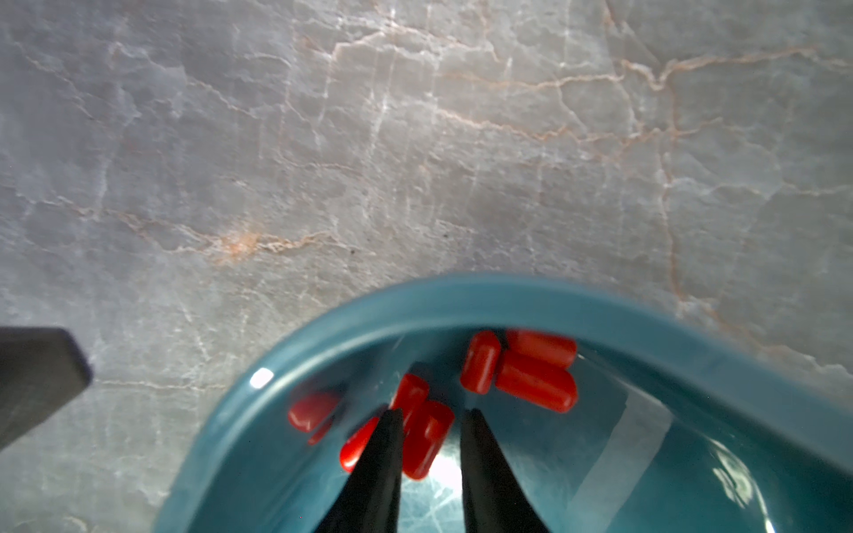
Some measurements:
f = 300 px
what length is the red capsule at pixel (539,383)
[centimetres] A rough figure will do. roughly 2 centimetres
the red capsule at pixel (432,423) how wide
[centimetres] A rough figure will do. roughly 1 centimetre
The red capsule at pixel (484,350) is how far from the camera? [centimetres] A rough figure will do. roughly 9 centimetres
